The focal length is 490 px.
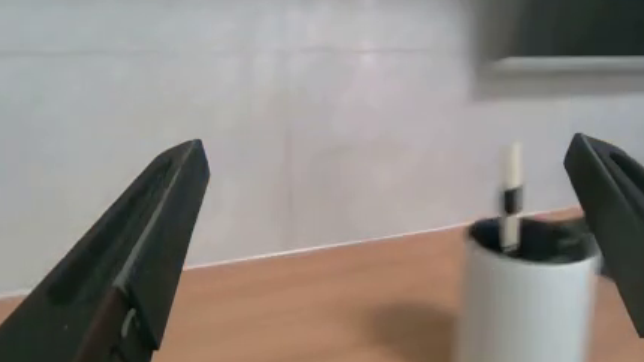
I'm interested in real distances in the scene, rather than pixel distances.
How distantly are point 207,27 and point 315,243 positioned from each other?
45.3 centimetres

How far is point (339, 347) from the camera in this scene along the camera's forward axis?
63.1cm

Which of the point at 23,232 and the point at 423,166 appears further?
the point at 423,166

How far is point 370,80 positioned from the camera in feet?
3.069

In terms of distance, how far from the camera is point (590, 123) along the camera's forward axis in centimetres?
115.7

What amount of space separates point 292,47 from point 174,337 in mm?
515

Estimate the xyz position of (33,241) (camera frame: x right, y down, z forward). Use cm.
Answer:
(-46.3, 9.8, 81.2)

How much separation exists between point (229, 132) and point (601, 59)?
31.38 inches

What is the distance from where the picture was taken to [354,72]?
920 millimetres

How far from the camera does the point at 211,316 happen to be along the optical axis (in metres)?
0.719

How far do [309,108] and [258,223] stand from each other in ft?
0.783

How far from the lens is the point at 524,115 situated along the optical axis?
3.568 feet

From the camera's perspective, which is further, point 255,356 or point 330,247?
point 330,247

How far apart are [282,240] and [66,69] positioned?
469 millimetres

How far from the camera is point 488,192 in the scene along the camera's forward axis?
110.5cm

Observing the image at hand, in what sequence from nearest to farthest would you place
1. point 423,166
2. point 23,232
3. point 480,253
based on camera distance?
point 480,253 → point 23,232 → point 423,166

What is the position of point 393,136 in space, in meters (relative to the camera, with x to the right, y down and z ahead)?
(0.148, -0.091, 0.984)

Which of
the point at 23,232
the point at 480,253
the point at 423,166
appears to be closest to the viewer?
the point at 480,253

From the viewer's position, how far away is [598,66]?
1.022 metres

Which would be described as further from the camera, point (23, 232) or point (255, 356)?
point (23, 232)

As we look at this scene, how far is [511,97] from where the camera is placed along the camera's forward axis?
1.062 meters

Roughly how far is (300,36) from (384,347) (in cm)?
54.7

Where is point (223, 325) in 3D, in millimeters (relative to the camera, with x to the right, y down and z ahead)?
(-135, 202, 691)
